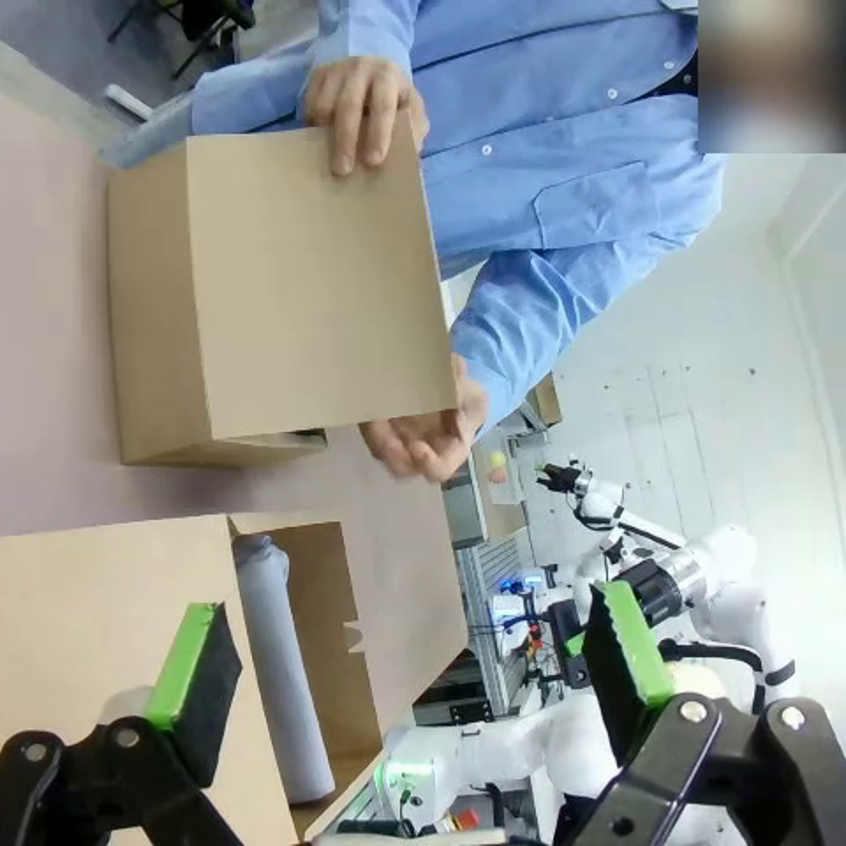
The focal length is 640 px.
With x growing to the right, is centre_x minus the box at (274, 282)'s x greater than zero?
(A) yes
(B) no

(A) yes

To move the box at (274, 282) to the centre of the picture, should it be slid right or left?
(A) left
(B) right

(B) right

